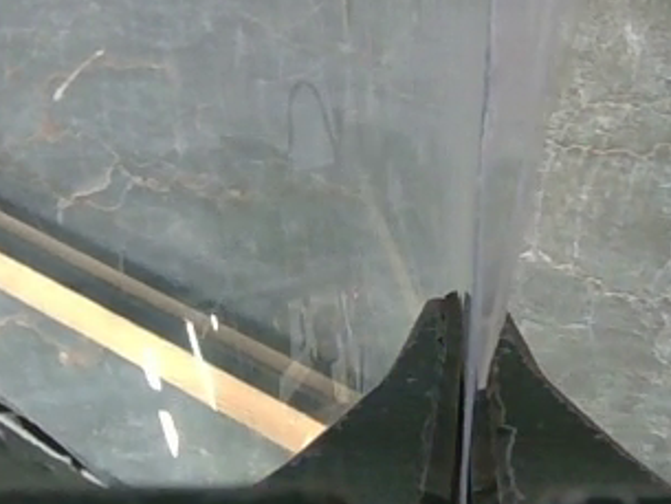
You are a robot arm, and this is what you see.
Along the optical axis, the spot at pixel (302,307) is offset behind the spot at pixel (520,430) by 208 mm.
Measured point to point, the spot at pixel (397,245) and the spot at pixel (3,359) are 212 mm apart.
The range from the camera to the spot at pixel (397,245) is 269 mm.
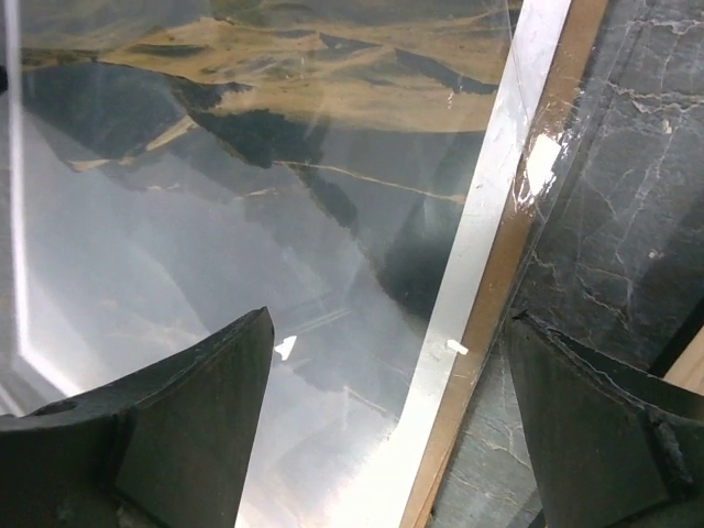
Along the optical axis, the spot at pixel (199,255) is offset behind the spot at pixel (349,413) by 32 mm.
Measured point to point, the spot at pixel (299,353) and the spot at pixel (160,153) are 114 mm apart.
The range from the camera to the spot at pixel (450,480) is 174 mm.
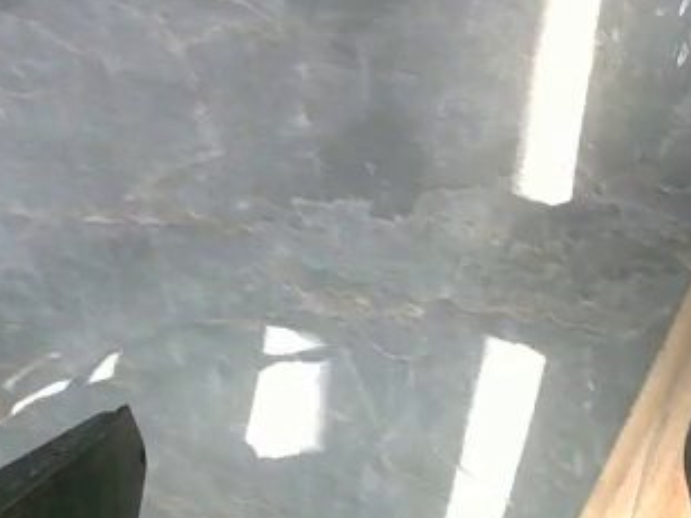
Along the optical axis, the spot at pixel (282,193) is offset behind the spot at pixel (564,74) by 45 mm.
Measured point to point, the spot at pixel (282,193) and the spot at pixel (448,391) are 57 mm apart.
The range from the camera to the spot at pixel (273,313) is 229 mm.
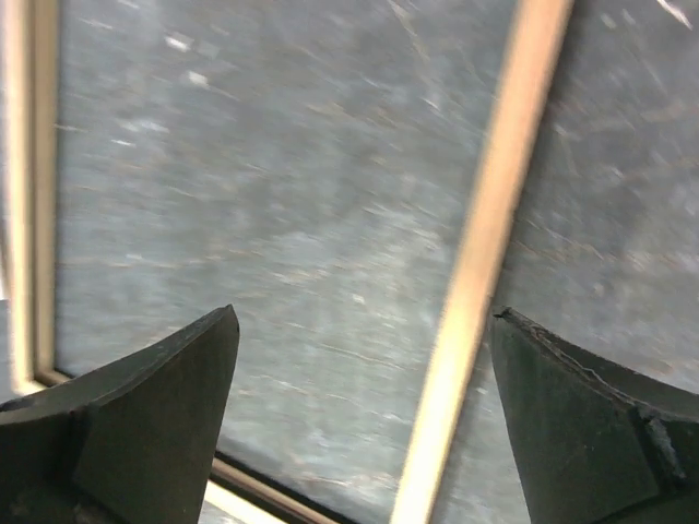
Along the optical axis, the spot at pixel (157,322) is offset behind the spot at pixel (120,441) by 250 mm.
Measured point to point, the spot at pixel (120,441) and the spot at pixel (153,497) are 20 mm apart.
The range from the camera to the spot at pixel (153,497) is 92 mm.
